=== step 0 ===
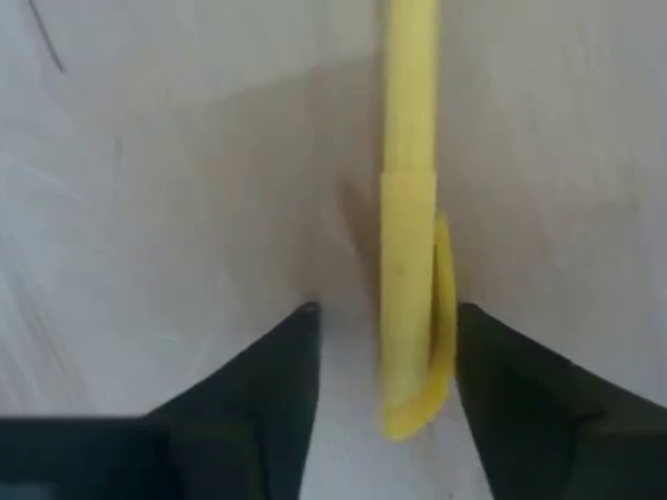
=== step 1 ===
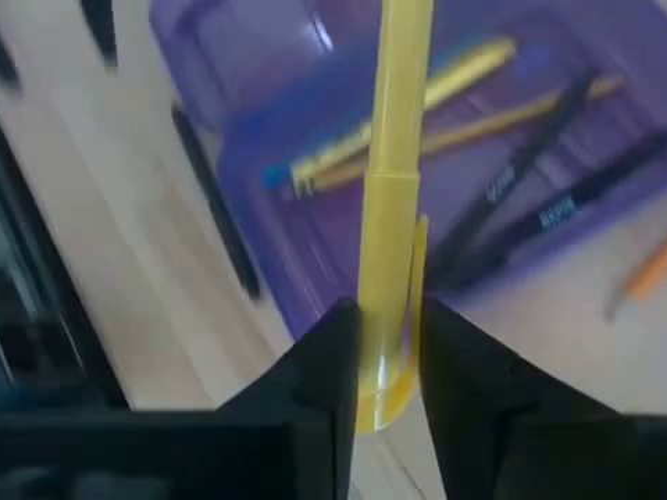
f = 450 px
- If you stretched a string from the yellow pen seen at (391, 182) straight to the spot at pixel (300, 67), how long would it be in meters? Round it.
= 0.21
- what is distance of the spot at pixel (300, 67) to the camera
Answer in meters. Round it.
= 0.28
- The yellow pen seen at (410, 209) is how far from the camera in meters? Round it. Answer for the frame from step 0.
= 0.08
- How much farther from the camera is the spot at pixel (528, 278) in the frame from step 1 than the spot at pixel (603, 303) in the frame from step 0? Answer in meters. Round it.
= 0.12
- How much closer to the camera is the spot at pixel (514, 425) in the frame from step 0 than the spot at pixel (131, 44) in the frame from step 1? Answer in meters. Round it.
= 0.25
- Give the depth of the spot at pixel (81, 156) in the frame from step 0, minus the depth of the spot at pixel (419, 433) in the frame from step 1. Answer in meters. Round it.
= -0.13
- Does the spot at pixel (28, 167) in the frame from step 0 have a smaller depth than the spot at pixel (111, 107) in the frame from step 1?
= Yes
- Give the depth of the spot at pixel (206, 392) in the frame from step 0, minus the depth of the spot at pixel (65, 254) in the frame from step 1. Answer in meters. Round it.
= -0.24
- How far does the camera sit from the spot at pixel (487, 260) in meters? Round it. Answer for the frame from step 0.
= 0.09
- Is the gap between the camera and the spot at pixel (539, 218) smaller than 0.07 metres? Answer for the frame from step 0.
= No
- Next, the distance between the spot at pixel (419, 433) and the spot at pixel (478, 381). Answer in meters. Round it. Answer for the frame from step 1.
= 0.16
